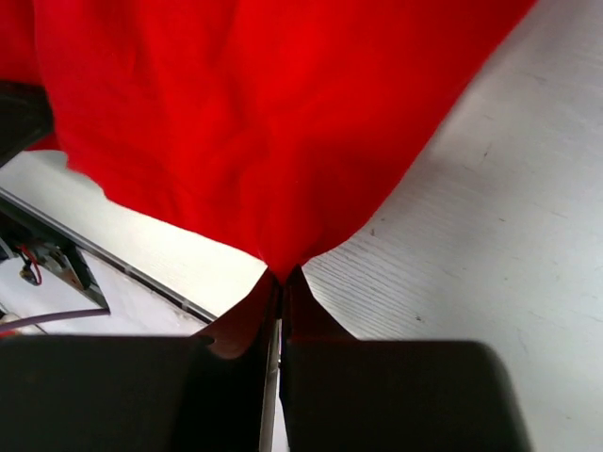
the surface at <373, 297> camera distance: 152 mm
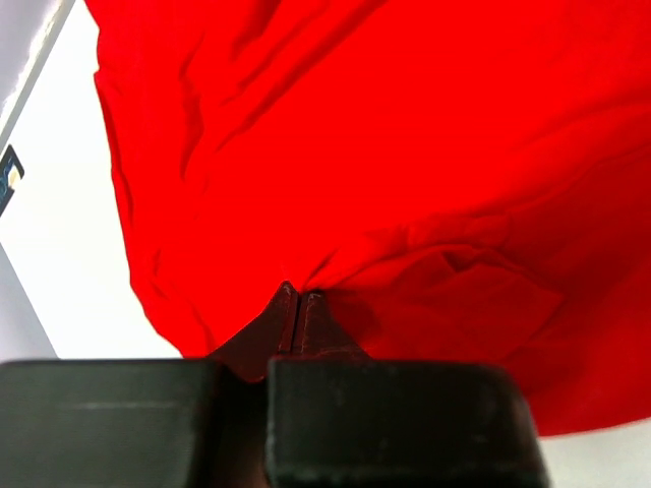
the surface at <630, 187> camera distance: 150 mm
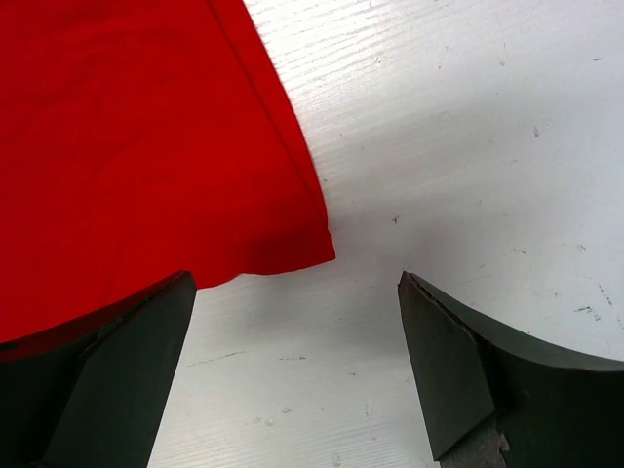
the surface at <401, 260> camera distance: 201 mm
